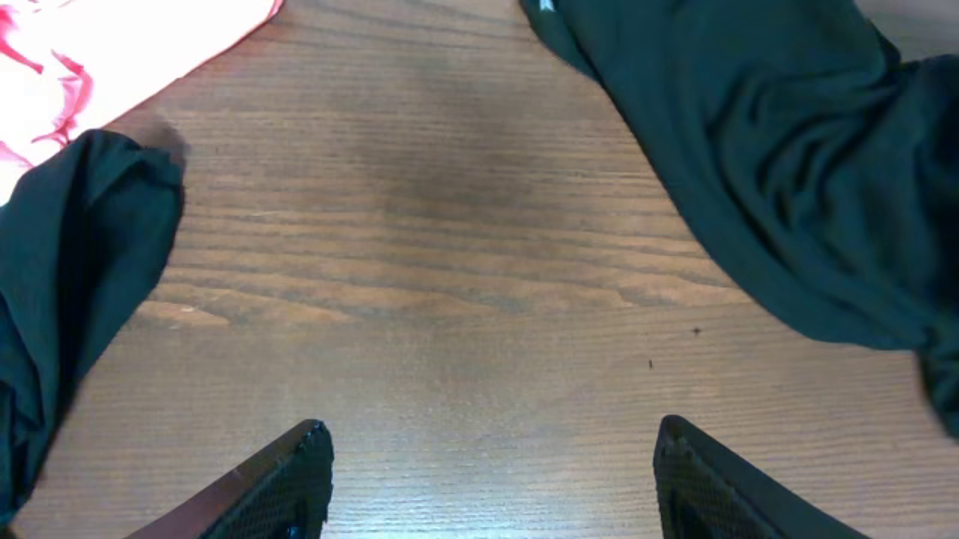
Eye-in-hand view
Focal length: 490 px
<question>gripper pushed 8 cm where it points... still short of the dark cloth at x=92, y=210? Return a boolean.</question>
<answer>true</answer>
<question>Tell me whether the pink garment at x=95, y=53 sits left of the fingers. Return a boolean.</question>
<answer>true</answer>
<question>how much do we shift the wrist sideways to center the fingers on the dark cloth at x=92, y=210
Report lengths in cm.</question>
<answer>20.3 cm left, approximately.</answer>
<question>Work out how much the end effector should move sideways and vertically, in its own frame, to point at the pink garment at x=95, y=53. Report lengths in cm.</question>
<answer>Move the gripper 25.0 cm left and 6.1 cm up.</answer>
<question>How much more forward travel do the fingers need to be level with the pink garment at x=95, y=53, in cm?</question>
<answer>Still 26.8 cm.</answer>
